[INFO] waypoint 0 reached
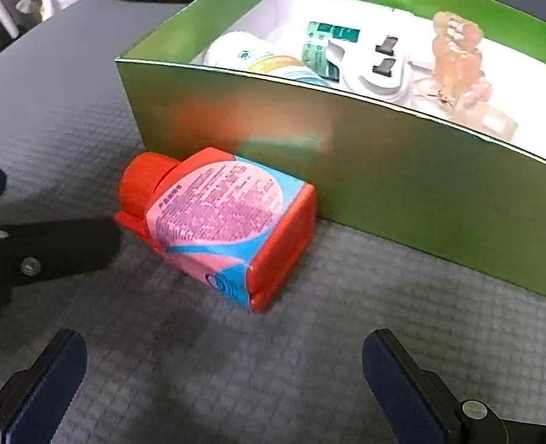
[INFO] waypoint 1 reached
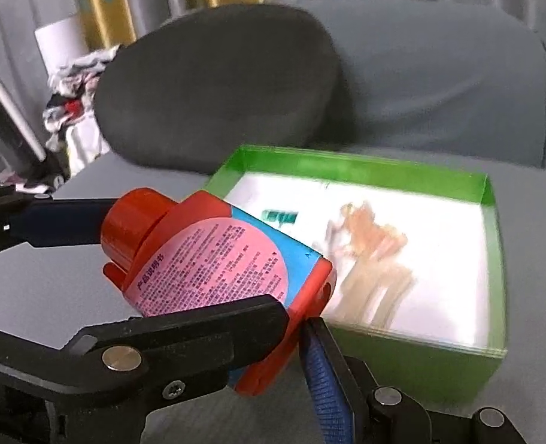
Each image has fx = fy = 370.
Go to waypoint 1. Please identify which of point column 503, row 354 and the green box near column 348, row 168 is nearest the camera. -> point column 503, row 354
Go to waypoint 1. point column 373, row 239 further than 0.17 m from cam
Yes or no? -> yes
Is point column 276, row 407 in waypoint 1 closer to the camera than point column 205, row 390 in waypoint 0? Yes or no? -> no
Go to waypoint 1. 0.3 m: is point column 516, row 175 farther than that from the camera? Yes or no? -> yes
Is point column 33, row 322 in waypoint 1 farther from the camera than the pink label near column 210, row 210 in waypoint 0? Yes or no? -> yes
